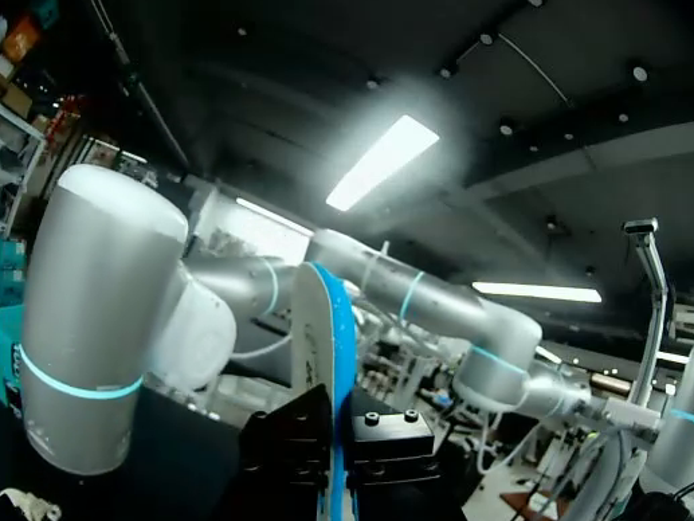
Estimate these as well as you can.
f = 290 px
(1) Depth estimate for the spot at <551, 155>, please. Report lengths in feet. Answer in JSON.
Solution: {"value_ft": 5.2}
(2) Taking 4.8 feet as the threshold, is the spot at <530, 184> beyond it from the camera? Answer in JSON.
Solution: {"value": true}
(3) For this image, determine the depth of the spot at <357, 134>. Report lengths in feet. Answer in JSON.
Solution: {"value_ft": 9.0}
